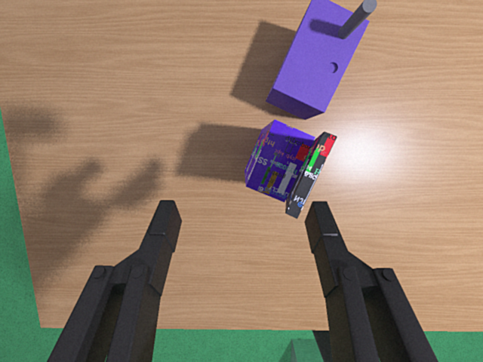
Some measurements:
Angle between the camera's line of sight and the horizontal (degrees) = 80
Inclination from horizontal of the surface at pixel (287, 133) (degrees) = 0
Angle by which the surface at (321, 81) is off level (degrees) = 0
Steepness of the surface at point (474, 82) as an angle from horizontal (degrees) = 0
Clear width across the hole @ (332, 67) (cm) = 1
